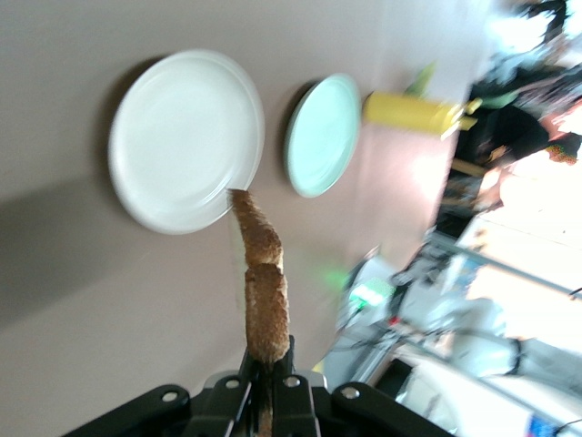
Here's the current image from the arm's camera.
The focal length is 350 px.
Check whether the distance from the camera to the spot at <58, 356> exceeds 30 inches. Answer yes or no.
no
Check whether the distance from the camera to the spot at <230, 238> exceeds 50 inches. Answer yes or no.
no
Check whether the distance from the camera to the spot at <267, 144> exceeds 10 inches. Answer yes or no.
yes
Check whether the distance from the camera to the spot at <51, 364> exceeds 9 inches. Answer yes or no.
yes
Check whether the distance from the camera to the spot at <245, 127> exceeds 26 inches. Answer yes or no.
no
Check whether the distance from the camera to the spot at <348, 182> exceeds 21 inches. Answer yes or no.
yes
